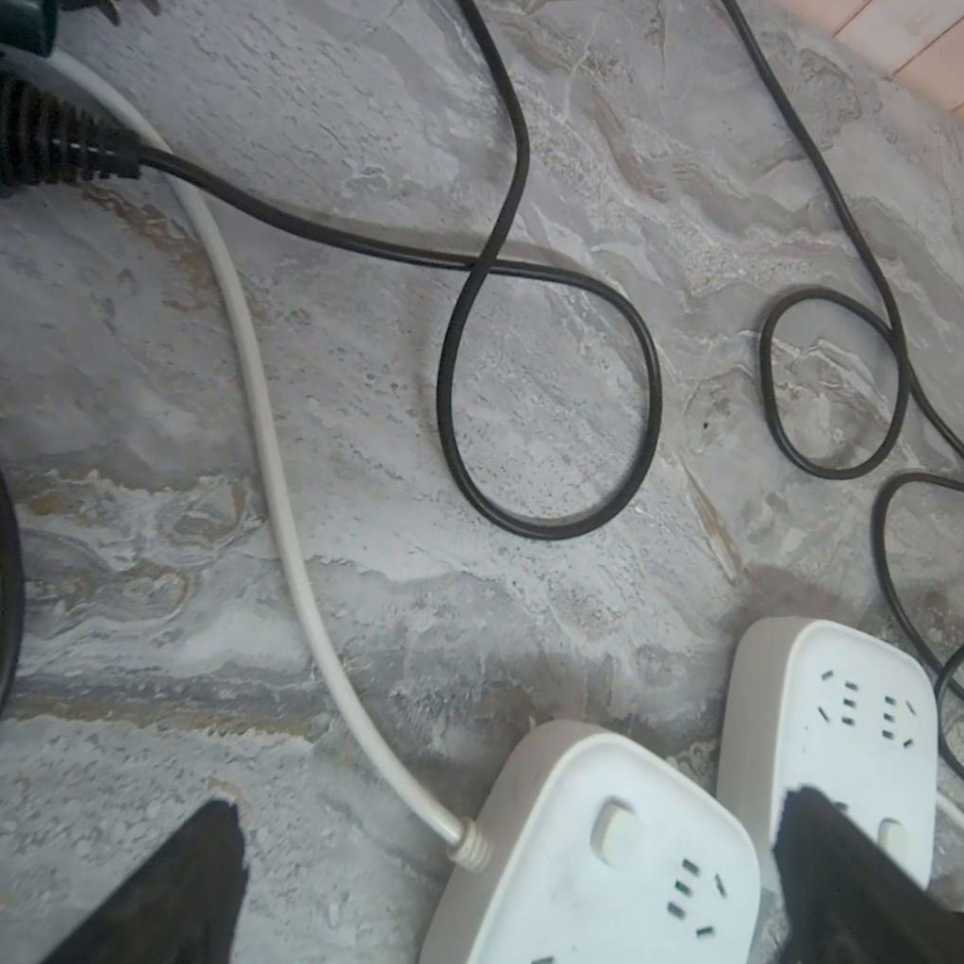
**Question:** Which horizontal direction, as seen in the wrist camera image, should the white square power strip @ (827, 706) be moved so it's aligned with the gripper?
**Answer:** left

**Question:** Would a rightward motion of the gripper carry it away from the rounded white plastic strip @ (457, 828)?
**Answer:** yes

